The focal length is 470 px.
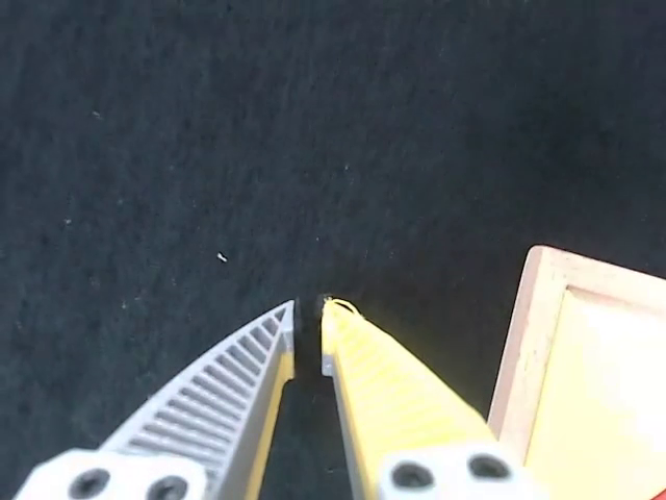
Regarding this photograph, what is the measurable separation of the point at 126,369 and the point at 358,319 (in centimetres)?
7.0

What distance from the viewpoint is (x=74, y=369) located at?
5.40 inches

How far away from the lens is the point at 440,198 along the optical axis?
14.7cm

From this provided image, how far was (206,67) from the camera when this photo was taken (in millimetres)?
143

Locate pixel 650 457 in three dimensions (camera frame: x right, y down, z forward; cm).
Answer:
(10.0, 6.5, 14.3)

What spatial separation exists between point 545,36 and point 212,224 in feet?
0.397

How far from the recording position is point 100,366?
0.138 metres

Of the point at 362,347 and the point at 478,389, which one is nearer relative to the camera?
the point at 362,347

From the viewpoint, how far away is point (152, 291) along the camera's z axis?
14.0 centimetres

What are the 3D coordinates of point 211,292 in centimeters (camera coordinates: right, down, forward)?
(-3.3, 1.4, 14.1)

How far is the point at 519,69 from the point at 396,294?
0.081 meters

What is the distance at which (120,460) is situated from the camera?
7.2cm

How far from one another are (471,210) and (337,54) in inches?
2.51

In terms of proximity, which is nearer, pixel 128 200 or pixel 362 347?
pixel 362 347

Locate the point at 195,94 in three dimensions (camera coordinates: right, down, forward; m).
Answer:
(-0.038, -0.045, 0.142)

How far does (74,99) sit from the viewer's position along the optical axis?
0.139m

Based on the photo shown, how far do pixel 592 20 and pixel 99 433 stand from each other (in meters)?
0.199

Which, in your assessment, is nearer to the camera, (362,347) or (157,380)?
(362,347)

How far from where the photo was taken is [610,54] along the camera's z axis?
154 mm

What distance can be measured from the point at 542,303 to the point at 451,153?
53 millimetres

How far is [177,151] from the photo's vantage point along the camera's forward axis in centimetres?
14.1
